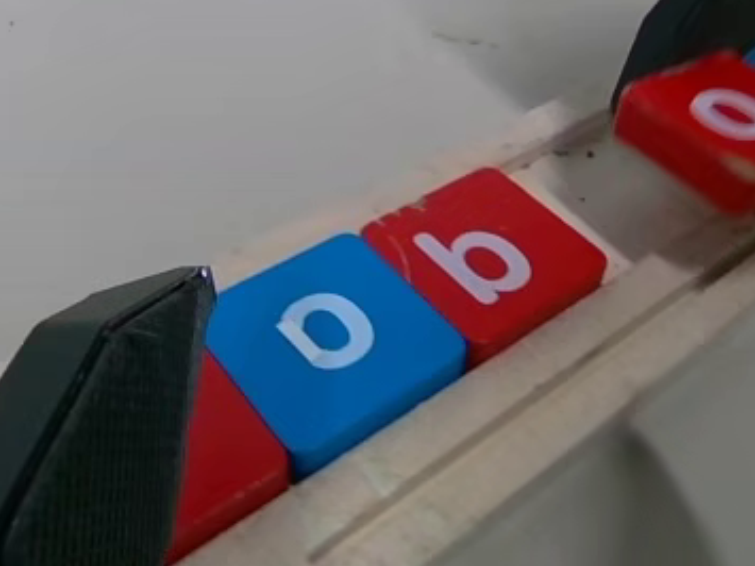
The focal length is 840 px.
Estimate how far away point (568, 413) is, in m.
0.13
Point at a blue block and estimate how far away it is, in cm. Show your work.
Position in the image: (330, 343)
Opposite edges: (247, 397), (412, 287)
Size in the image = √((412 − 247)² + (397 − 287)²) = 198 px
Actual size ≈ 3.1 cm
Depth = focal length × actual size / size in the image = 840 × 3.1 / 198 = 13.2 cm
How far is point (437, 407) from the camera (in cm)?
12.2
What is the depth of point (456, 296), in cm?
13.1
